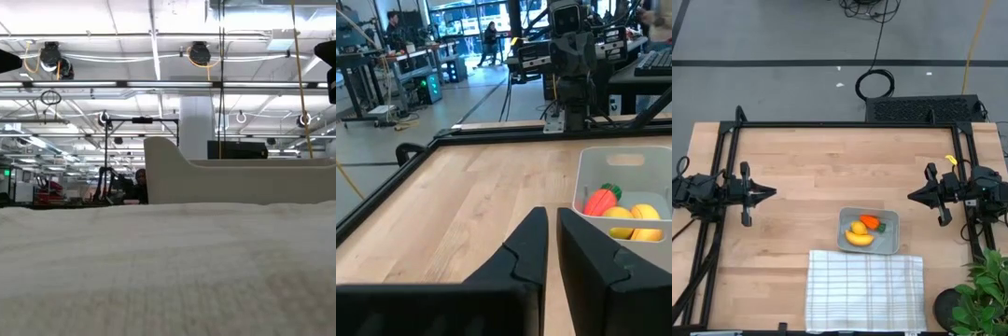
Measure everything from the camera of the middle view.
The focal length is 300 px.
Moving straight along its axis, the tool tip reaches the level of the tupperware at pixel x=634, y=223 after 174 millimeters.
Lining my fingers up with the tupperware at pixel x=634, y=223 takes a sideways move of 100 millimeters to the right.
